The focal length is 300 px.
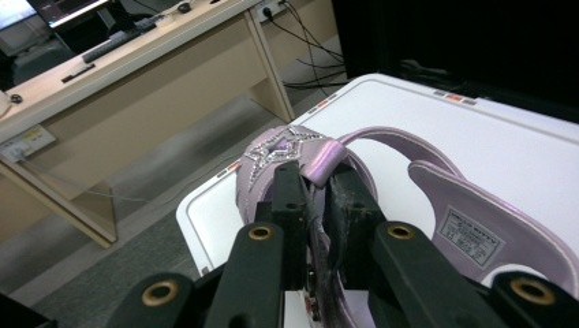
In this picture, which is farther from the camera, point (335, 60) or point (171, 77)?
point (335, 60)

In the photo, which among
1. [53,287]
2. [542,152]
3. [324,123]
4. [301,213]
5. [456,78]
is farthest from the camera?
[53,287]

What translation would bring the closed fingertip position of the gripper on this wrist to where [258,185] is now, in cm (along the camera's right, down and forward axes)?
(-2.3, 0.2, 1.8)

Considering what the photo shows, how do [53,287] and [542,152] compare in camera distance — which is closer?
[542,152]

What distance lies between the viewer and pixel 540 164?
0.18 meters

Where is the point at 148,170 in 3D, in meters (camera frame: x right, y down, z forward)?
(-0.938, 0.039, 1.962)

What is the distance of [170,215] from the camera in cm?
156.9

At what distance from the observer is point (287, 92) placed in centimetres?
202.0

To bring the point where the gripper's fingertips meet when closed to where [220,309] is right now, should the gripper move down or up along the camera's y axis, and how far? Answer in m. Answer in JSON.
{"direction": "down", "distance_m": 0.017}

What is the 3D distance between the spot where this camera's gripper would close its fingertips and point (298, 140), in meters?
0.04

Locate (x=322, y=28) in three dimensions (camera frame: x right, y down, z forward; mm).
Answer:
(187, -761, 1652)

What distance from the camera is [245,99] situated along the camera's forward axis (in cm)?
224.6

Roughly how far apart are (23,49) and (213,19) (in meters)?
2.98

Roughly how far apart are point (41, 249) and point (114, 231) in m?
0.52

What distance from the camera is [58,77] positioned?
127.0cm

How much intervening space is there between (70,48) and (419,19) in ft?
8.38

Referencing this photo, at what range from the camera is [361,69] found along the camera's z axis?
1576mm

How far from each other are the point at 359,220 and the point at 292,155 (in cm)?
6.3

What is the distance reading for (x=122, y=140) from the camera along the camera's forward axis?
52.62 inches

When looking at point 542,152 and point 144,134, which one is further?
point 144,134

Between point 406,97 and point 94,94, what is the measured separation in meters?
1.30

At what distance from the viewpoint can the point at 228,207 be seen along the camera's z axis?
24.3cm

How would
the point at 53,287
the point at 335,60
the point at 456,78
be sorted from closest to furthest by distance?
the point at 456,78
the point at 53,287
the point at 335,60

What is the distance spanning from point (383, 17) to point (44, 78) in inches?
59.75

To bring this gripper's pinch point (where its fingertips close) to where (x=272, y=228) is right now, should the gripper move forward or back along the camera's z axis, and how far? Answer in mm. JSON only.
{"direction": "back", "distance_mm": 42}

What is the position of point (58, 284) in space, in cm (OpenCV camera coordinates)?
(-114.3, 59.5, 145.1)

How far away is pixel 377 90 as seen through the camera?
29.1cm
